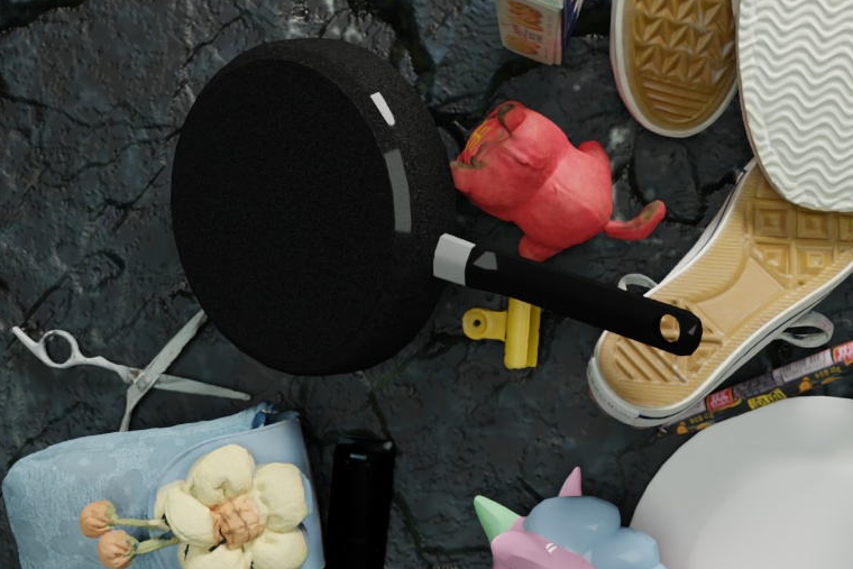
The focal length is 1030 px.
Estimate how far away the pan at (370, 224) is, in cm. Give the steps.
Edges: (292, 40), (681, 355)
Real size ~ 28.3 cm
Apparent size = sqrt((681 - 292)**2 + (355 - 40)**2) = 501 px
Depth = focal length * real size / apparent size = 1030 * 28.3 / 501 = 58.2 cm
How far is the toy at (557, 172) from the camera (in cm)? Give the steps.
Edges: (498, 104), (642, 239)
Real size ~ 11.8 cm
Apparent size = sqrt((642 - 498)**2 + (239 - 104)**2) = 197 px
Depth = focal length * real size / apparent size = 1030 * 11.8 / 197 = 61.7 cm
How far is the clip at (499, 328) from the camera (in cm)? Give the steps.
Edges: (461, 326), (540, 326)
Real size ~ 5.0 cm
Apparent size = 540 - 461 = 79 px
Depth = focal length * real size / apparent size = 1030 * 5.0 / 79 = 65.2 cm
